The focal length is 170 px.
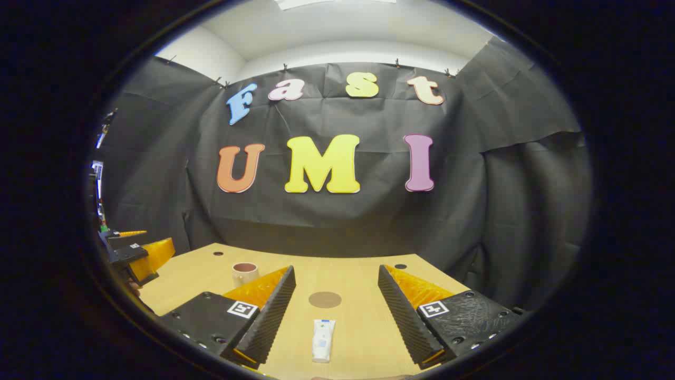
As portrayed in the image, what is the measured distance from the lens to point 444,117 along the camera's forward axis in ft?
2.253

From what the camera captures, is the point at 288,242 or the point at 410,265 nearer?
the point at 410,265

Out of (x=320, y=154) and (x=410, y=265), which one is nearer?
(x=410, y=265)

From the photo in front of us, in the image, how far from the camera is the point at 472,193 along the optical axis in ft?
2.146

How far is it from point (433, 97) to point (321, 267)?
1.166 metres

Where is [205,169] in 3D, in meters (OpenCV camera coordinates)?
(-0.889, -0.191, 0.841)

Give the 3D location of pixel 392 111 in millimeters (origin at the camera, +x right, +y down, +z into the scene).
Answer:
(278, -501, 769)

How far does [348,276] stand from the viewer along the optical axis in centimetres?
54.4

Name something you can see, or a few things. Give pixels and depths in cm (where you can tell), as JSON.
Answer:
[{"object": "white toothpaste tube", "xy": [322, 340]}, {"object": "cup", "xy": [245, 273], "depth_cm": 35.3}, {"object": "round brown coaster", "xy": [325, 300], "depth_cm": 38.8}]

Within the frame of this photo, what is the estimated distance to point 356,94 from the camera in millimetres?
811

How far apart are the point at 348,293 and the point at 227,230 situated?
2.532 ft

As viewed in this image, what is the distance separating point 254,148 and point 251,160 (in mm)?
83

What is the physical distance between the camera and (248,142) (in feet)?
2.795

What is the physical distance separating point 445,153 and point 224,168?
1234 millimetres

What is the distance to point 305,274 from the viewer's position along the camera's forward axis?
55.6 centimetres

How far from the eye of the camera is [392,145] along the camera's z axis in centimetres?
73.4

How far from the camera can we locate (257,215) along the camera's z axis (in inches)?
30.64
